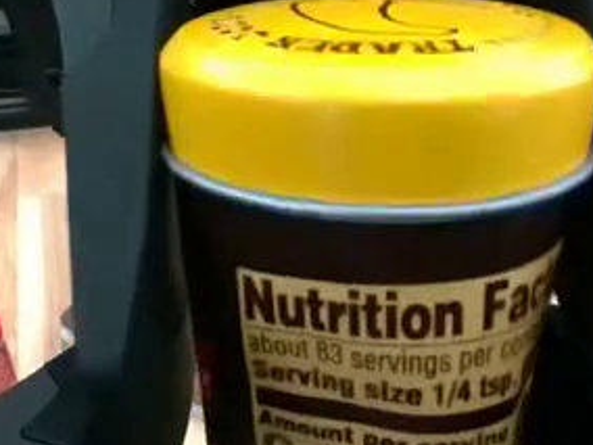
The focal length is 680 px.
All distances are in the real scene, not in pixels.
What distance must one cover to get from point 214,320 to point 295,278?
12mm

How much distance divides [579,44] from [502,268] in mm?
22

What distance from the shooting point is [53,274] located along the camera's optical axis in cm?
48.6

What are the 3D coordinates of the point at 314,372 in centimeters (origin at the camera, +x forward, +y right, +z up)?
(7.0, 0.2, -1.5)

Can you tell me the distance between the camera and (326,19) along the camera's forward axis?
72 millimetres

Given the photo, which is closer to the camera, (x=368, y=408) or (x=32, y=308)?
(x=368, y=408)

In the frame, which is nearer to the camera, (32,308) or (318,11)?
(318,11)

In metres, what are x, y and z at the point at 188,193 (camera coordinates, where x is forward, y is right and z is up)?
(0.067, -0.011, 0.003)

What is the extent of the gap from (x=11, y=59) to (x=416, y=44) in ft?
0.34

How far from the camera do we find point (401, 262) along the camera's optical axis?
6.2 cm

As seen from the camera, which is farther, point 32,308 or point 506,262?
point 32,308

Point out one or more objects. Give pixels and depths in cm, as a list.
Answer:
- dark label (381, 406): 7.0 cm

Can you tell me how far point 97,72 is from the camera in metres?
0.07

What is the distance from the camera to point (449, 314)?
2.57 inches

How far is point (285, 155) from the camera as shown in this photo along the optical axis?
0.06m

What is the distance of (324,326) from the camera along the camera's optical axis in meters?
0.07

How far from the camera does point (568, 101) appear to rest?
2.37 inches
